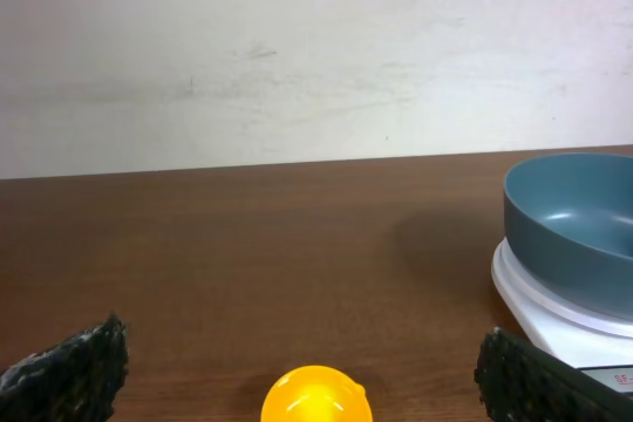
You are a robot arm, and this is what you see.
To touch the scale at (627,352), the robot must shift its gripper 22.0 cm right, 12.8 cm down and 12.0 cm forward.
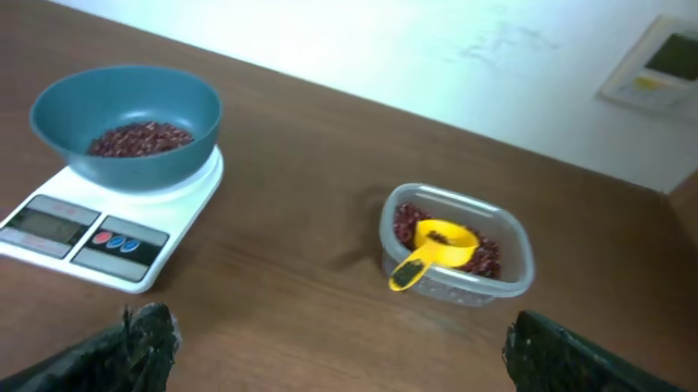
To touch the bowl at (105,98), the robot must shift its gripper 27.7 cm left, 0.6 cm up and 33.7 cm forward.
